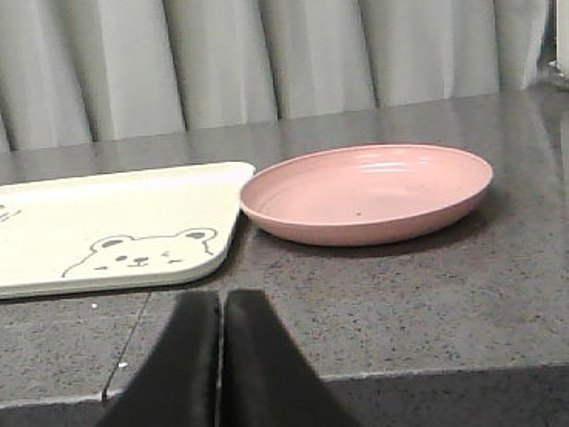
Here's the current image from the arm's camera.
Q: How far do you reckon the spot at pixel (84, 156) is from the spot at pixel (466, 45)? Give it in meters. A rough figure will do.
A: 0.50 m
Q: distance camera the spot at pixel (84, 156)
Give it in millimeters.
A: 939 mm
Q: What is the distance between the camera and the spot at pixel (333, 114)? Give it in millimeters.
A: 985 mm
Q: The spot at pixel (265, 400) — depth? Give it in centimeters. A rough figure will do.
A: 9 cm
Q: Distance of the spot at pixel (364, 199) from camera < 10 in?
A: no
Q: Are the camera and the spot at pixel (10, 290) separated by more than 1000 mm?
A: no
